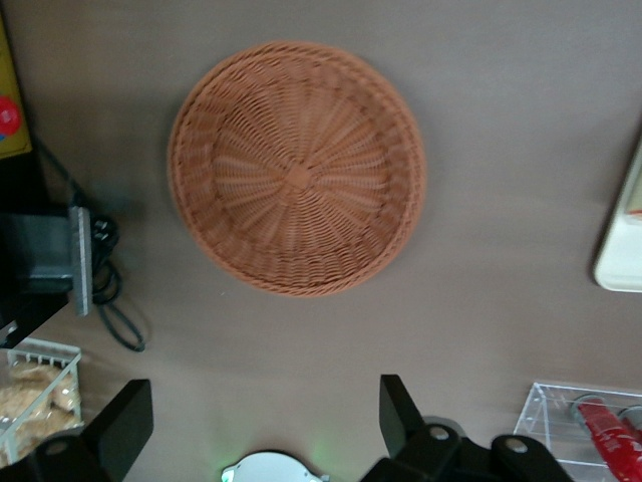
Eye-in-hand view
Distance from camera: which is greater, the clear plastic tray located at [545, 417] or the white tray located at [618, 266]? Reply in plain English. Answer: I think the clear plastic tray.
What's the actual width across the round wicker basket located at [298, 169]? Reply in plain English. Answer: 11.4 inches
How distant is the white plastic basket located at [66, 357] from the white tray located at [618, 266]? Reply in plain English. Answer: I get 33.1 inches.
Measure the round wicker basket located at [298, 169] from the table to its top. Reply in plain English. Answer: It's 2.2 inches tall.
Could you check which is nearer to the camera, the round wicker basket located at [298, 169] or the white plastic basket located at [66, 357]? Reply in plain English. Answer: The round wicker basket is in front.
